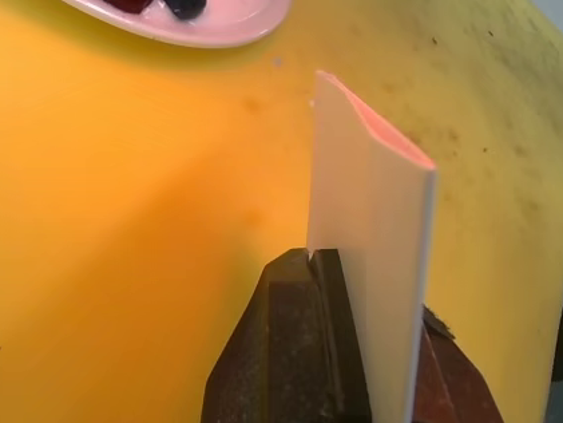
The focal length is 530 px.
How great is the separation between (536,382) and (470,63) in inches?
6.27

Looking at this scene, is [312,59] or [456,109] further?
[456,109]

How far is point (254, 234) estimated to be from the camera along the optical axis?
12.5cm

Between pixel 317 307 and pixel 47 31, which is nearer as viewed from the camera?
pixel 317 307

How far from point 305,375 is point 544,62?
34.6 cm

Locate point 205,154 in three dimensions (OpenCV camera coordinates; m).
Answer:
(-0.018, -0.014, 0.128)

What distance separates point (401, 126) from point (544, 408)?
108 millimetres

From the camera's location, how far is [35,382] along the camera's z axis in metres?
0.084

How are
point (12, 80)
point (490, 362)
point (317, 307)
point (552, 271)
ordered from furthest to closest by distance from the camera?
point (552, 271) > point (490, 362) > point (12, 80) > point (317, 307)

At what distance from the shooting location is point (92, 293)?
9.5 cm

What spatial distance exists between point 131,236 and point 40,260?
18mm

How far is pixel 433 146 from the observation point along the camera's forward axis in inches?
8.02

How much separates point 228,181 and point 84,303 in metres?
0.047

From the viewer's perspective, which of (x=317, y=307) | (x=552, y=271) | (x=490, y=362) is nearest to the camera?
(x=317, y=307)

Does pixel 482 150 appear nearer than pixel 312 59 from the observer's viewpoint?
No

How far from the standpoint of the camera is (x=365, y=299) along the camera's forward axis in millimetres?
64

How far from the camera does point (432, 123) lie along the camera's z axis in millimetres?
211

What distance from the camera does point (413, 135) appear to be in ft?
0.647

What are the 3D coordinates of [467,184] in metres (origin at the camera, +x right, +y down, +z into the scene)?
(0.073, -0.011, 0.207)

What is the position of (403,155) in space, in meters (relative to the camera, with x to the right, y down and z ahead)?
(0.013, -0.006, 0.057)

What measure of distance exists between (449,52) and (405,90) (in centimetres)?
6.2

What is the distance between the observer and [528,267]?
20.6 cm

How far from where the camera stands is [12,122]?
103mm
